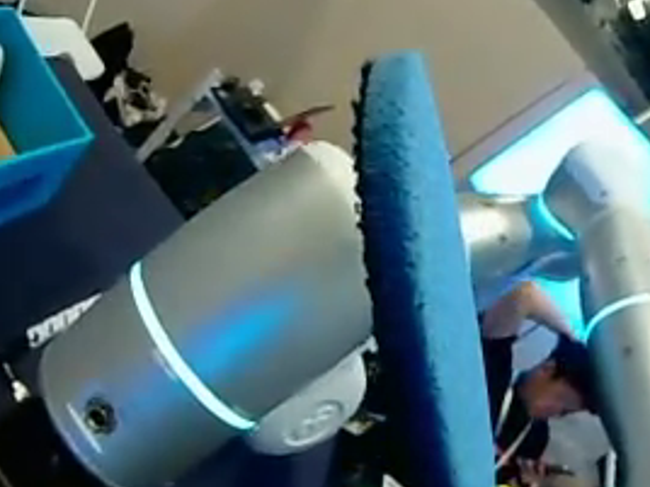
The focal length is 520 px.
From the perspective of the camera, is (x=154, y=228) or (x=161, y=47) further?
(x=161, y=47)

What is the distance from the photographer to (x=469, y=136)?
214.7cm

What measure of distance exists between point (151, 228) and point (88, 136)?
272 millimetres

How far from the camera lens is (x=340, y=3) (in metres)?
2.22

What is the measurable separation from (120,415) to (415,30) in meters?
2.24

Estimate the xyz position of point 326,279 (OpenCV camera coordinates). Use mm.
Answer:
(0, 15, 211)

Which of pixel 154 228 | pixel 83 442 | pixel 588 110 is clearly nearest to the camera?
pixel 83 442

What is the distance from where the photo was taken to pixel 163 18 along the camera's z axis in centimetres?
242.7

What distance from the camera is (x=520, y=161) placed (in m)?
1.85

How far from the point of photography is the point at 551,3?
5459 mm

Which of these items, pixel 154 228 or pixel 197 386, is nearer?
pixel 197 386

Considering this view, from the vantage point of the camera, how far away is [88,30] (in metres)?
2.40

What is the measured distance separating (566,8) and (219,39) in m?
4.95

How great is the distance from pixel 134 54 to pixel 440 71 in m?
1.63

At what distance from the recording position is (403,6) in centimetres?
214.0

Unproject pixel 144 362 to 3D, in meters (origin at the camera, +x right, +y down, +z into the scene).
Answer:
(-0.079, 0.046, 0.204)

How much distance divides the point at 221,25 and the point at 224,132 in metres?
0.77

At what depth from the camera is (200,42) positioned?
2445 mm

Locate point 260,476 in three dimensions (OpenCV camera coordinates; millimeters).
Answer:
(-116, 346, 731)

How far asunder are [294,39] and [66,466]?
2351 millimetres

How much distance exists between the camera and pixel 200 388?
207 mm

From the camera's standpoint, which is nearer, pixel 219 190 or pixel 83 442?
pixel 83 442

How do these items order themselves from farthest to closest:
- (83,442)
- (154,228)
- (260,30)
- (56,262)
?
1. (260,30)
2. (154,228)
3. (56,262)
4. (83,442)
